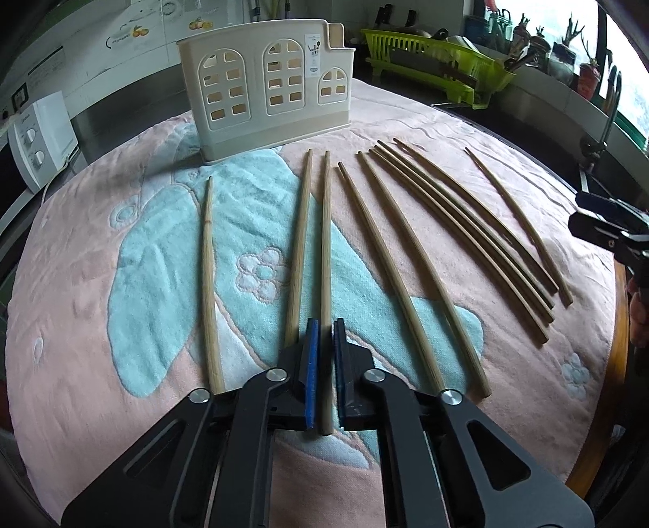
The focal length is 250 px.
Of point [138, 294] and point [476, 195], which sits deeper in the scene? point [476, 195]
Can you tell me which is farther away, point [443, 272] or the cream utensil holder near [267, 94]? the cream utensil holder near [267, 94]
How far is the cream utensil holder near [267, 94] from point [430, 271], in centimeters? approx. 22.2cm
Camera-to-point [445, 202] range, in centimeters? approx. 19.4cm
